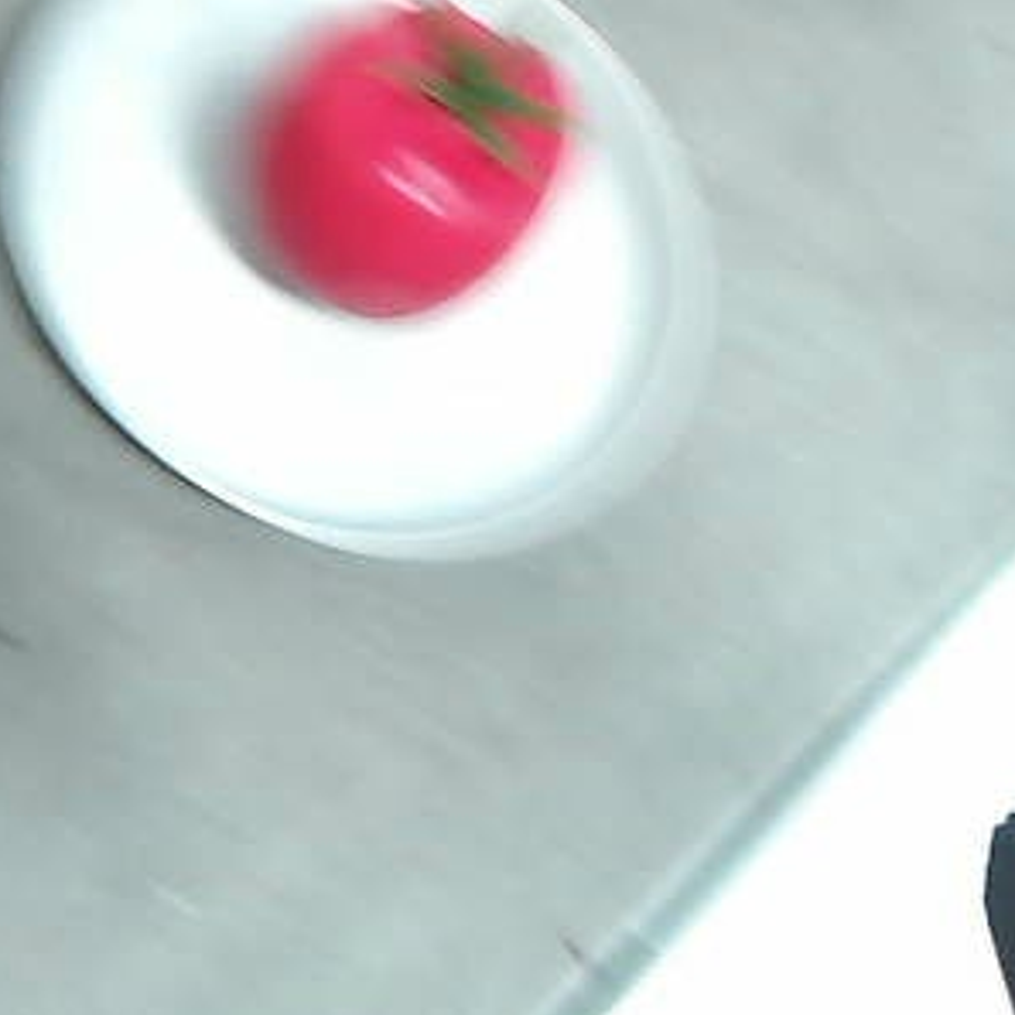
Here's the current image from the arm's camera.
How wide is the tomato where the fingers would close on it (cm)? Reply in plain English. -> 8.1 cm
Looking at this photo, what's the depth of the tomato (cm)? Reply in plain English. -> Roughly 36.7 cm.
